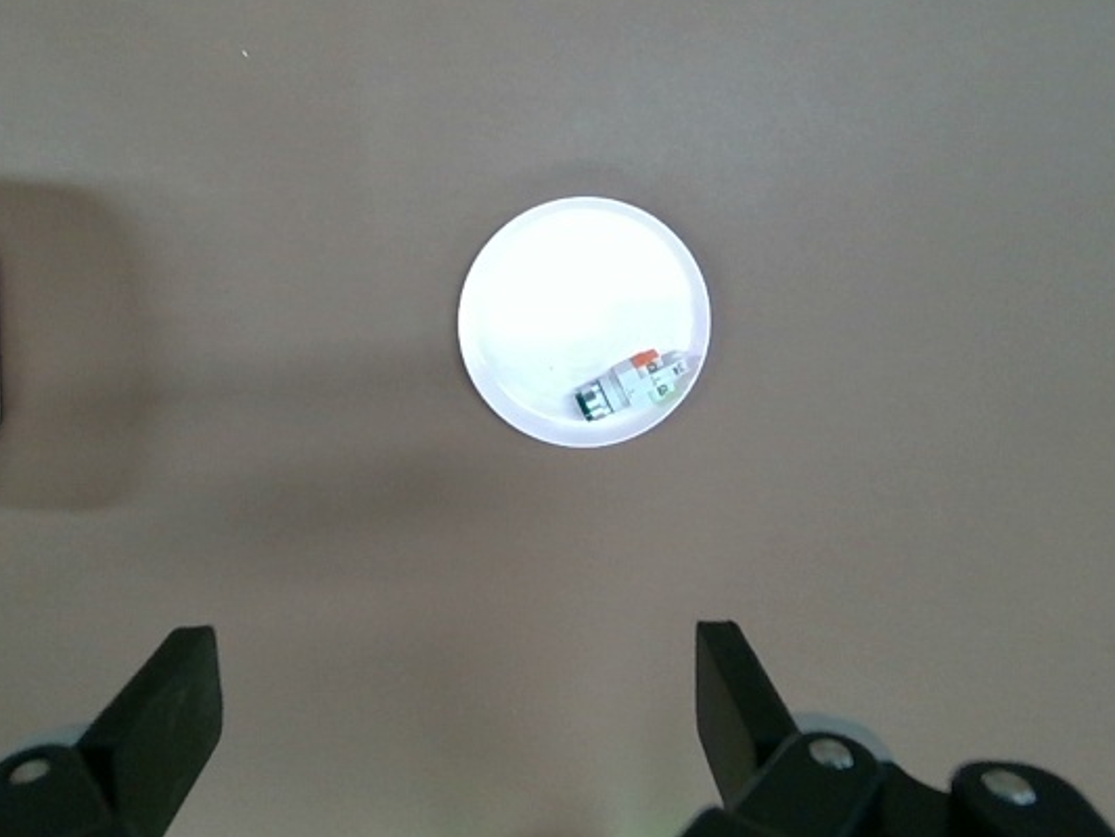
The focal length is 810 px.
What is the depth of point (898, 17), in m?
0.580
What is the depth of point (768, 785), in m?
0.099
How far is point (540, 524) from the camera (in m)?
0.641
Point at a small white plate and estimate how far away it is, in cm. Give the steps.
Position in the image: (582, 283)
Edge pixels: (459, 322), (710, 322)
Span in the image = 710 - 459 = 251 px
Actual span ≈ 18.8 cm
Distance from the camera = focal length · actual span / span in the image = 810 · 18.8 / 251 = 60.7 cm
